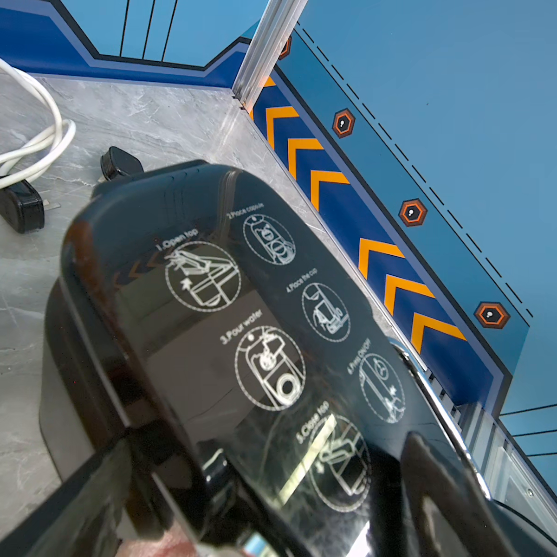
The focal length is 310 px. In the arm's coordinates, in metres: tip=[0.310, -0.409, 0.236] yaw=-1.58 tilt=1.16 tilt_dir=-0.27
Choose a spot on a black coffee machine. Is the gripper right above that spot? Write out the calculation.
Black coffee machine: pixel (241, 314)
Spot straight below the gripper: (267, 450)
Offset right in the picture ≈ -0.016 m
Offset up in the picture ≈ 0.034 m
Picture right, in the arm's axes = (cos(yaw), sin(yaw)) = (cos(-1.58), sin(-1.58)) = (-0.009, -1.000)
Picture up, in the arm's axes = (-sin(yaw), cos(yaw)) = (1.000, -0.009)
Move = offset right × picture right + offset up × picture up = -0.016 × (-0.009, -1.000) + 0.034 × (1.000, -0.009) = (0.034, 0.016) m
Goal = tip + move = (0.310, -0.409) + (0.034, 0.016) = (0.344, -0.393) m
Length of the move = √(0.034² + 0.016²) = 0.038 m
Lined up (within 0.02 m)? 0.038 ≥ 0.02, so no
